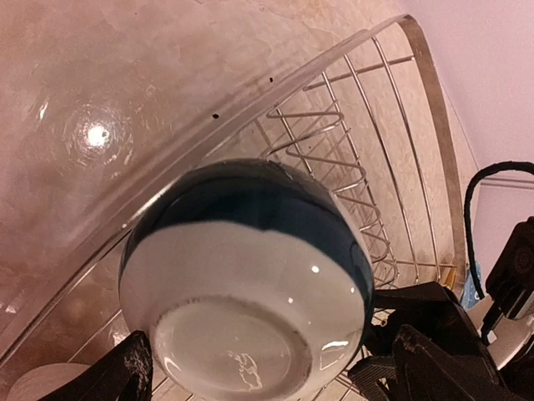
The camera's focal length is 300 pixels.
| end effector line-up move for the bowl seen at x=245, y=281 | Left: 1 cm / up: 3 cm |
